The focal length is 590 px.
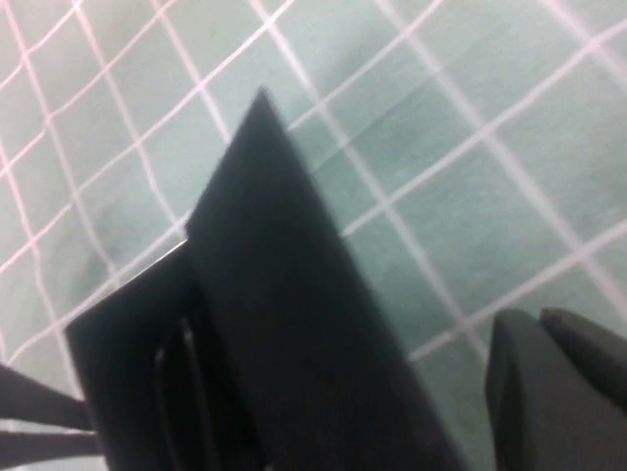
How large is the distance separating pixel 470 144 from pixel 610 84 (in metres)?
0.045

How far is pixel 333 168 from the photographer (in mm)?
224

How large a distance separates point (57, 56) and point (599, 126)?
0.257m

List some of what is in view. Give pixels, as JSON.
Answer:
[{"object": "lid", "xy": [285, 285]}]

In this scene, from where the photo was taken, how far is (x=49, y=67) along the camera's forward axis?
308 mm

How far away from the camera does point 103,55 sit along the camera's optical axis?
291 mm

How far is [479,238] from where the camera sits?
7.73 inches

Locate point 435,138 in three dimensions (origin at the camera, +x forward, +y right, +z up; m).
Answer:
(0.208, 0.043, 0.038)

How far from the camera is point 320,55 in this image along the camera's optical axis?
0.235 m

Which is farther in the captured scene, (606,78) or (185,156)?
(185,156)

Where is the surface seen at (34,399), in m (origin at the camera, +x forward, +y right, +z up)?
(0.213, -0.098, -0.054)

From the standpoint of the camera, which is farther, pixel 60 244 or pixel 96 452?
pixel 60 244

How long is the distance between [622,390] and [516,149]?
0.120m

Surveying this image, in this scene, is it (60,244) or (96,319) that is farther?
(60,244)

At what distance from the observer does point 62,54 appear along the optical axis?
30.5 centimetres

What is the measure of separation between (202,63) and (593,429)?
23.0 cm

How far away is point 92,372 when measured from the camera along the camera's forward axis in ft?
0.694

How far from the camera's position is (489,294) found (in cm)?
19.3
